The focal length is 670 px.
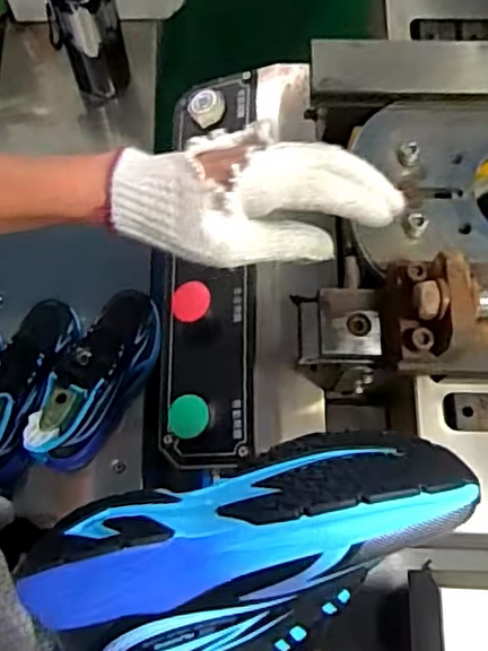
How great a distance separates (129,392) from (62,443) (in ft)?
0.34

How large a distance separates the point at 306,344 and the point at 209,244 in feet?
0.44

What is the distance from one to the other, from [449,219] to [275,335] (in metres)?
0.18

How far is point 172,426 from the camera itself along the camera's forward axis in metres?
0.61

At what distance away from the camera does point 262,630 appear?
0.33 meters

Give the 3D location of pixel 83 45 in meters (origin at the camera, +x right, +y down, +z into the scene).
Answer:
(-0.217, -0.376, 0.897)

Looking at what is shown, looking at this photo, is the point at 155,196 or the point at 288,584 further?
the point at 155,196

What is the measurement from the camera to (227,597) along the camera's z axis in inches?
12.59

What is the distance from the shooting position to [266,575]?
1.034 feet

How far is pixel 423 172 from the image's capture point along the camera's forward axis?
1.854 ft

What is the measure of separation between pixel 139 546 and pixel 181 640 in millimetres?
54

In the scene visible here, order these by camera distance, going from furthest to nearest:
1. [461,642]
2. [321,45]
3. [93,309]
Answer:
[93,309] → [321,45] → [461,642]

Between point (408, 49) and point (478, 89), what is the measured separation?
0.228 ft

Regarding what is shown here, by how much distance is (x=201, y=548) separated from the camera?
0.32 metres

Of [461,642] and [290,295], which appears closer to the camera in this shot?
[461,642]

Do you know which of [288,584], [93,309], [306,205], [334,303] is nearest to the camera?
[288,584]

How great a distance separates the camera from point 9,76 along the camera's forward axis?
3.486 ft

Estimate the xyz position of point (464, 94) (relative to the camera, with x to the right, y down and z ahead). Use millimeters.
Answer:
(187, -196, 584)

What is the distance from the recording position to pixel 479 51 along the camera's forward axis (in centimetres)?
59.4

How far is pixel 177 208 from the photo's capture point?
0.41 metres

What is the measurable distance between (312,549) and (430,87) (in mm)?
430

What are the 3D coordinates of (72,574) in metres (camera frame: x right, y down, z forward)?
(-0.081, 0.118, 0.315)

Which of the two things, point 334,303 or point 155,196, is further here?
point 334,303
